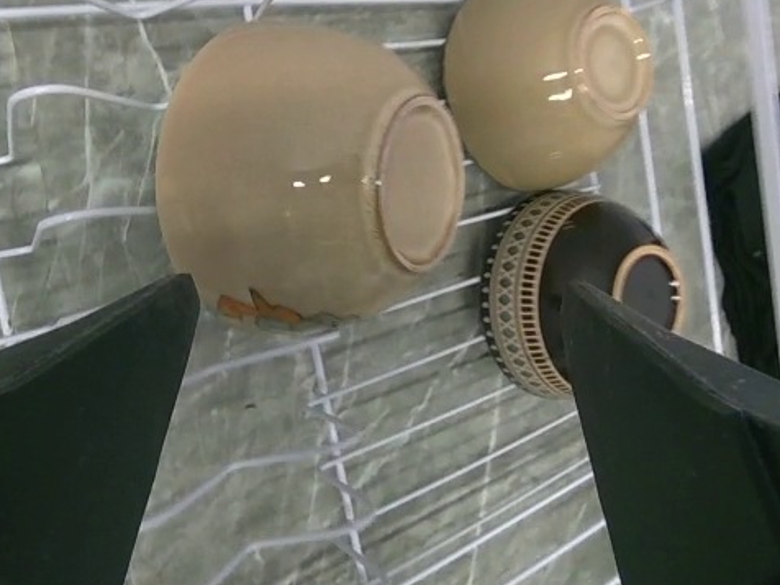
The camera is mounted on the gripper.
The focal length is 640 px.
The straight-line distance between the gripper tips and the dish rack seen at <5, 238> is 169 millimeters.
